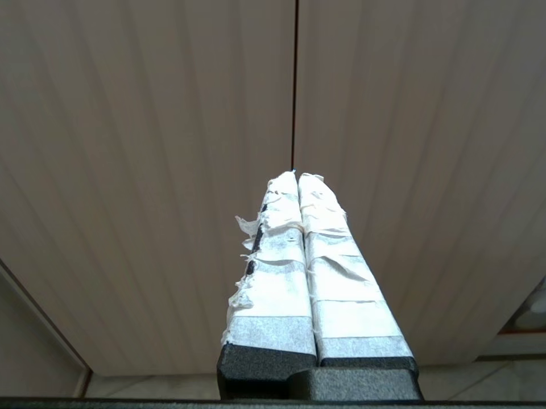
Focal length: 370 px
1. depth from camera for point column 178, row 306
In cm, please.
Roughly 59.4 centimeters
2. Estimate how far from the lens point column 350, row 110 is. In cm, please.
Roughly 36.9 centimeters
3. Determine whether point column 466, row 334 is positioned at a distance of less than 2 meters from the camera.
Yes
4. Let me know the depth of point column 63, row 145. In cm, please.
Roughly 37.9 centimeters
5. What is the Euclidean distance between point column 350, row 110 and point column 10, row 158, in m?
Roughly 0.360 meters
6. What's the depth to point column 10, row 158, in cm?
Roughly 38.6 centimeters
